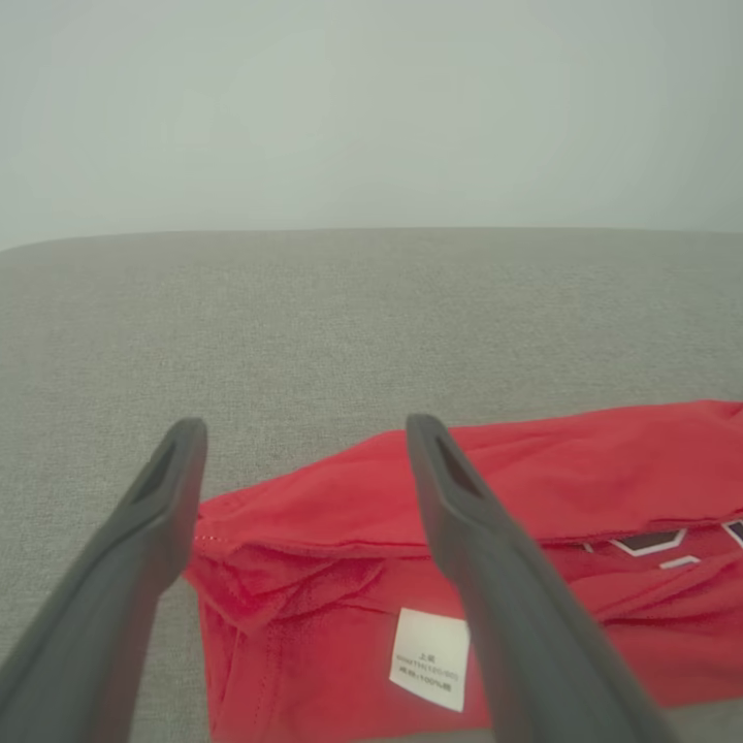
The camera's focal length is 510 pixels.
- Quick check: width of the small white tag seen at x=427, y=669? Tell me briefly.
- The width of the small white tag seen at x=427, y=669 is 25 mm.
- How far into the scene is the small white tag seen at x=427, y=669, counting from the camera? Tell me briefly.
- The small white tag seen at x=427, y=669 sits 174 mm from the camera.
